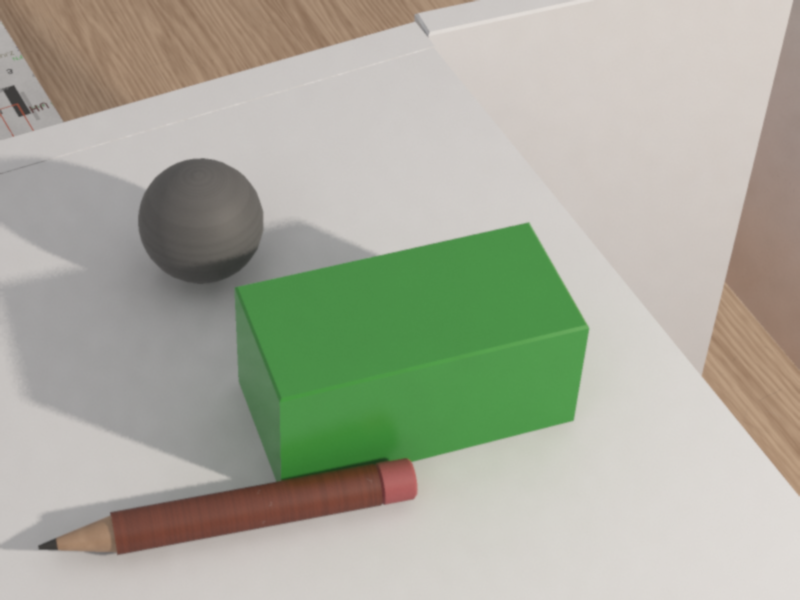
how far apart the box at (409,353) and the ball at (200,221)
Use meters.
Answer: 0.088 m
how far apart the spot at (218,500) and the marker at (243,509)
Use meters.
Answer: 0.007 m
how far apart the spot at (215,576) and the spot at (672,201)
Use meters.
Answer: 0.364 m
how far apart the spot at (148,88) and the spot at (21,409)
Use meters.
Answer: 0.780 m
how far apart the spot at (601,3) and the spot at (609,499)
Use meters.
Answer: 0.244 m
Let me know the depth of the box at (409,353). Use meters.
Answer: 0.497 m
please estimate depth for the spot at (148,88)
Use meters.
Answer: 1.288 m
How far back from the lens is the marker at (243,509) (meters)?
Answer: 0.497 m
